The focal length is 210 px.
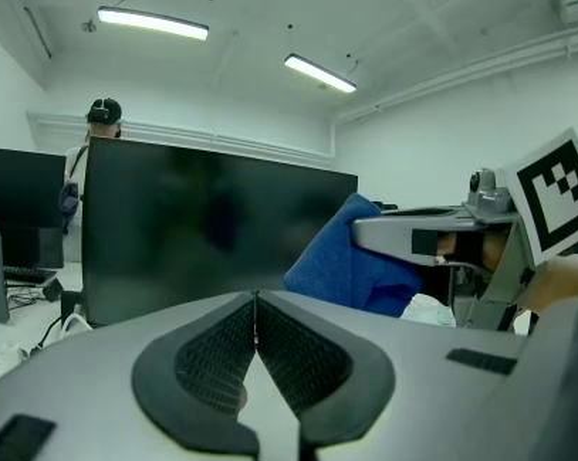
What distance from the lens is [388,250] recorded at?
0.17 m

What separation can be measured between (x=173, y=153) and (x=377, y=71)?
3837 mm

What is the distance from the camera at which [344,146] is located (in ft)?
13.01

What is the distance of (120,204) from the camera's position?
0.29 metres

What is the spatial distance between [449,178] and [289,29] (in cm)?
293.6

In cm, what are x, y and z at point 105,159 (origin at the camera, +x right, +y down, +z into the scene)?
(-29.9, -10.7, 26.1)

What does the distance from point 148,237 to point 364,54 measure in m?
3.58

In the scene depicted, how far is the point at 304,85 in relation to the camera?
3.29 metres

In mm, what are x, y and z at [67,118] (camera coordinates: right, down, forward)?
(-2970, -1401, 1697)

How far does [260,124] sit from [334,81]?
143.2 centimetres

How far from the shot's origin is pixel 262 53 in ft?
8.04

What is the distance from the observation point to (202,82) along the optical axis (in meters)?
2.68

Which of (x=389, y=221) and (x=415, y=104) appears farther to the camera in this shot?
(x=415, y=104)

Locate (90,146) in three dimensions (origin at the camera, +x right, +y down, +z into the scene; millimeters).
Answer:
(-325, -126, 243)

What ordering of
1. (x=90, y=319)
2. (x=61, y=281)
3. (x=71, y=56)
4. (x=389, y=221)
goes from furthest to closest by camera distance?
(x=71, y=56) > (x=61, y=281) > (x=90, y=319) > (x=389, y=221)

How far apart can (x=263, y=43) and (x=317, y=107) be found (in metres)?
1.81

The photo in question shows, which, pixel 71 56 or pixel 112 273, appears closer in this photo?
pixel 112 273

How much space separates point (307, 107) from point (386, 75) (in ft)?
5.09

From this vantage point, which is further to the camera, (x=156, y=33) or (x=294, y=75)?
(x=294, y=75)

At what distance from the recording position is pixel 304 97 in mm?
3642

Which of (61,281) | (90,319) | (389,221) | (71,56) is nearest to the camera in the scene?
(389,221)

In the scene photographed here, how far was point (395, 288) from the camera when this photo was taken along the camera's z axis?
174 mm

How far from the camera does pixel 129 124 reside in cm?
216.5
